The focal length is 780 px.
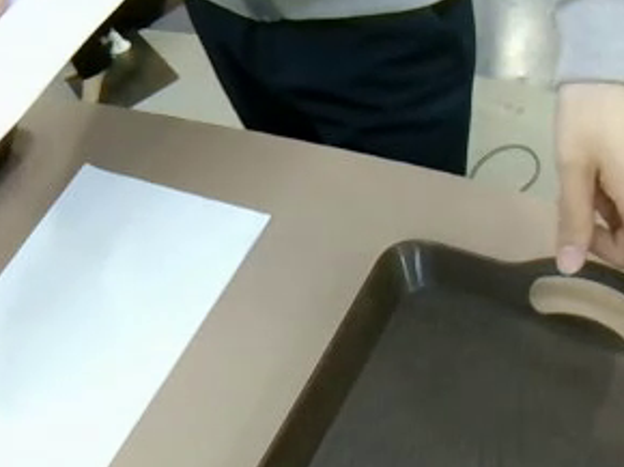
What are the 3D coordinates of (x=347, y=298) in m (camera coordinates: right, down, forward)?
(0.025, 0.045, 0.549)

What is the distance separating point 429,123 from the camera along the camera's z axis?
839 millimetres

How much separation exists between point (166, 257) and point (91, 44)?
6.104 ft

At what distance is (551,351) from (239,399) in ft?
0.69

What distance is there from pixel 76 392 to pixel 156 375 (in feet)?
0.21

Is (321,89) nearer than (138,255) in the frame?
No

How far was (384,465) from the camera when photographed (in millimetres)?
458

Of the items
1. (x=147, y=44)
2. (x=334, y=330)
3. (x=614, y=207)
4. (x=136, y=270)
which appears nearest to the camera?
(x=614, y=207)

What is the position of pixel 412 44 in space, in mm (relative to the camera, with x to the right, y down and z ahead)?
(101, -189, 756)

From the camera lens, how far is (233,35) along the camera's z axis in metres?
0.82

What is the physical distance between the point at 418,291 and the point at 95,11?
29.9 cm

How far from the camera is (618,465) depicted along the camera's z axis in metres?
0.42

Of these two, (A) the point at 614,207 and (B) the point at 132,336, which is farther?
(B) the point at 132,336

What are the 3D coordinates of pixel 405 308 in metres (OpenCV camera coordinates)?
(0.064, 0.050, 0.525)

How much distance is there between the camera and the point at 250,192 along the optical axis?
0.64m

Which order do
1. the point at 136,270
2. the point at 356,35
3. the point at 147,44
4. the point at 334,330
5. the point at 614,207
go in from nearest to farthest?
1. the point at 614,207
2. the point at 334,330
3. the point at 136,270
4. the point at 356,35
5. the point at 147,44

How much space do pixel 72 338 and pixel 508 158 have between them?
1398mm

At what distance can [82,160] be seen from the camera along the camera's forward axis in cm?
71.8

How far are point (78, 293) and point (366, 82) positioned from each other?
0.37 m

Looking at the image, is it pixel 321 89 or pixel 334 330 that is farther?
pixel 321 89

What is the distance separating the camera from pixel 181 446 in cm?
50.2

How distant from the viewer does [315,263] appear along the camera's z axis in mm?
574

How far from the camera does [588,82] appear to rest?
1.367 feet
